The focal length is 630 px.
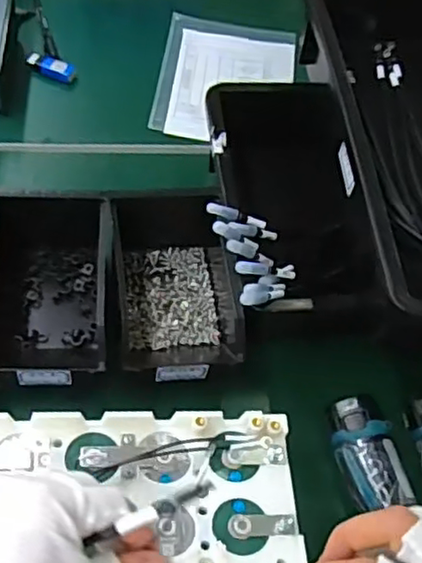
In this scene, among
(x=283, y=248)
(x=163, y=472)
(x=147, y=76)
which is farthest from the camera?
(x=147, y=76)

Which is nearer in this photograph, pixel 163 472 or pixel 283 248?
pixel 163 472

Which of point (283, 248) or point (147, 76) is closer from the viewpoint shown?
point (283, 248)

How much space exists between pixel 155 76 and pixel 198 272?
1.015 feet

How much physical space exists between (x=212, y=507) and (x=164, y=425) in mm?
57

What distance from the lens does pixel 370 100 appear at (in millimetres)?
673

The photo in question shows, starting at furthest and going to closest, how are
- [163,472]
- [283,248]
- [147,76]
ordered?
[147,76], [283,248], [163,472]

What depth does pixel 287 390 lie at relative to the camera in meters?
0.561

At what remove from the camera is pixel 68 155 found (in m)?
0.714

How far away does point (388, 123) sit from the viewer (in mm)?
661

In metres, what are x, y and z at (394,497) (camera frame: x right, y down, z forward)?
(0.141, 0.169, 0.488)

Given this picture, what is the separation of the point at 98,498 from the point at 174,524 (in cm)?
8.7

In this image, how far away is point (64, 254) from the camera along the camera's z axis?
620mm

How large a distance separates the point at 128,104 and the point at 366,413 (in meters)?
0.460

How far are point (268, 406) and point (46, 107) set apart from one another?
17.38 inches

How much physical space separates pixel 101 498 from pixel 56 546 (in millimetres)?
35

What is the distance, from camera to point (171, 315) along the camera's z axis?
0.595 metres

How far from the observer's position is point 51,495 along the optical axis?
25.5cm

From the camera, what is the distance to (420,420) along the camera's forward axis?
544 millimetres

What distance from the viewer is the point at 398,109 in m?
0.682

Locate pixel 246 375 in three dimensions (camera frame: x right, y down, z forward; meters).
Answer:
(0.030, 0.085, 0.559)

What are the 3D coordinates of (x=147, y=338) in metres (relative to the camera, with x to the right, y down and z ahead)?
(-0.059, 0.054, 0.573)
